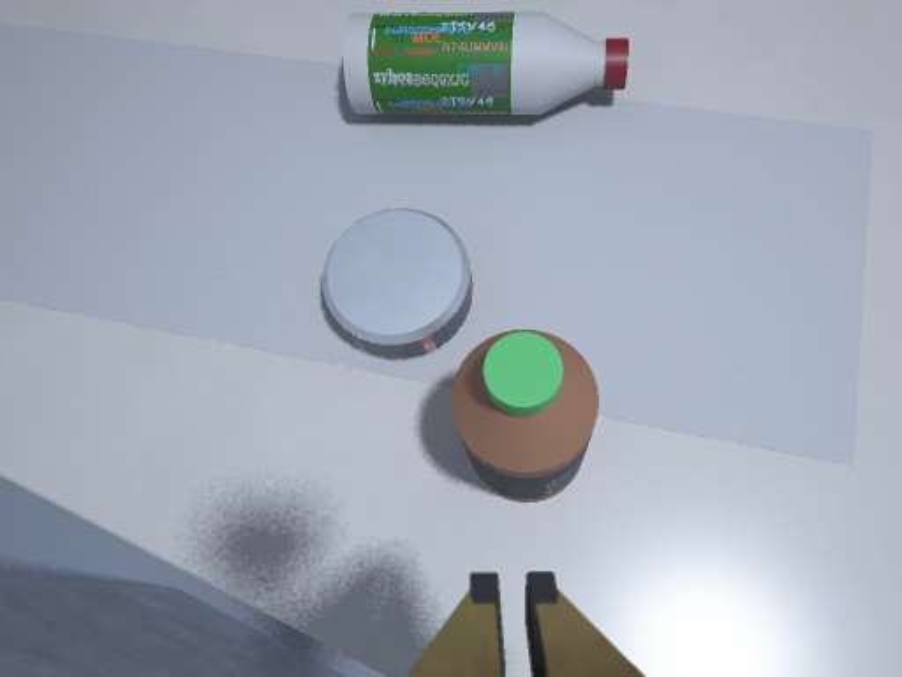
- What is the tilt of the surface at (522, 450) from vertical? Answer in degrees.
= 34
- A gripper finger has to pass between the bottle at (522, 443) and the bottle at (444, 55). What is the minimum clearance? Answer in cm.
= 17
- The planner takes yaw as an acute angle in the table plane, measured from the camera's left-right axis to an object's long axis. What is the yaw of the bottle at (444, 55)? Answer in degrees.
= 5
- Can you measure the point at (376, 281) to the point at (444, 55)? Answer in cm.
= 14
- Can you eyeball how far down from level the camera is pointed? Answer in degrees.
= 69
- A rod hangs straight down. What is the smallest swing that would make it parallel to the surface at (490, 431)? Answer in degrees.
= 34
